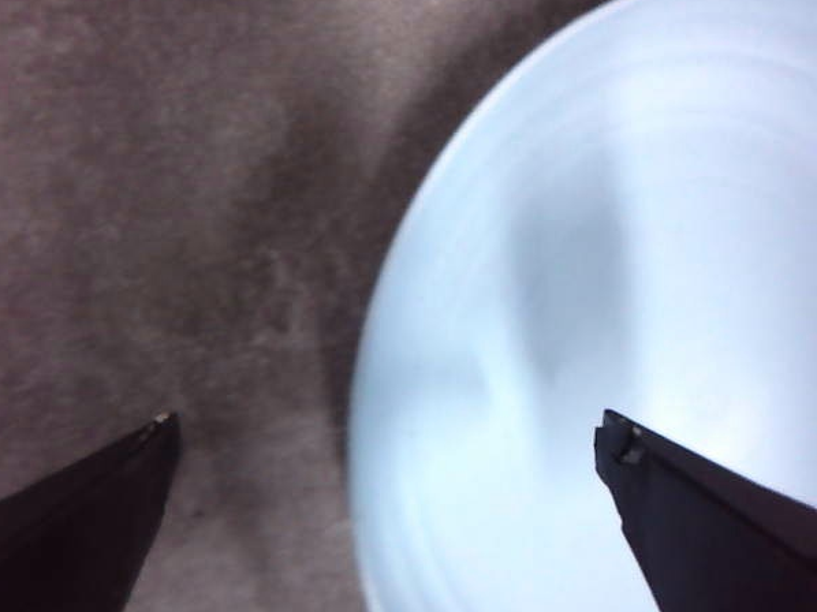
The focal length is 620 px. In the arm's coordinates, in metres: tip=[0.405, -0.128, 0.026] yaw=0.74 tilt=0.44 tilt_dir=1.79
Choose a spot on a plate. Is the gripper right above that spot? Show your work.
Plate: at (605, 245)
Spot straight below the gripper: (382, 428)
Error right in the picture ~ 0.060 m
Error up in the picture ~ 0.042 m
Picture right, in the arm's axes = (cos(yaw), sin(yaw)) = (cos(0.74), sin(0.74)) = (0.738, 0.674)
Picture up, in the arm's axes = (-sin(yaw), cos(yaw)) = (-0.674, 0.738)
Move = error right * picture right + error up * picture up = 0.060 * (0.738, 0.674) + 0.042 * (-0.674, 0.738) = (0.016, 0.071) m
Target = tip + move = (0.405, -0.128) + (0.016, 0.071) = (0.421, -0.057) m
Length of the move = sqrt(0.016**2 + 0.071**2) = 0.073 m
Lined up (within 0.02 m)? 0.073 >= 0.02, so no
